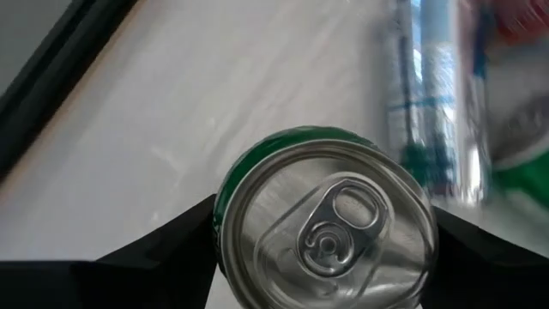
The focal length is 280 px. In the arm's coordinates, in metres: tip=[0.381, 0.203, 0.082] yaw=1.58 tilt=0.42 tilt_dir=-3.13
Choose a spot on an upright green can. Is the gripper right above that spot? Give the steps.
Upright green can: pixel (326, 232)
Where the gripper would land: (302, 205)
Gap right in the image ≈ 0.003 m
Gap up in the image ≈ -0.004 m
Image right, in the arm's axes = (cos(yaw), sin(yaw)) = (cos(1.58), sin(1.58)) = (-0.009, 1.000)
Image up, in the arm's axes = (-sin(yaw), cos(yaw)) = (-1.000, -0.009)
Move = gap right × image right + gap up × image up = 0.003 × (-0.009, 1.000) + (-0.004) × (-1.000, -0.009) = (0.004, 0.003) m
New position = tip + move = (0.381, 0.203) + (0.004, 0.003) = (0.385, 0.206) m
Length of the move = √(0.004² + 0.003²) = 0.005 m
Lined up (within 0.02 m)? 0.005 < 0.02, so yes
